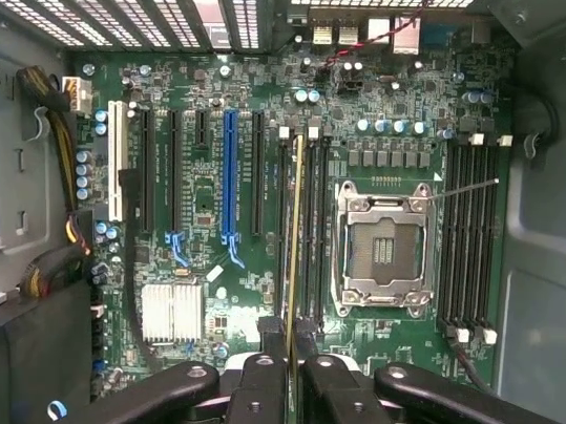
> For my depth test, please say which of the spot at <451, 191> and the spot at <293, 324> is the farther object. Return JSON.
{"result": "spot at <451, 191>"}
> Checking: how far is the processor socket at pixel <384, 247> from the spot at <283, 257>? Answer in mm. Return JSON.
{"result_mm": 77}
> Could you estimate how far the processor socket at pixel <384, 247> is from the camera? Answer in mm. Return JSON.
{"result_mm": 315}
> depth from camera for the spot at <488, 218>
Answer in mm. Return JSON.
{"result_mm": 314}
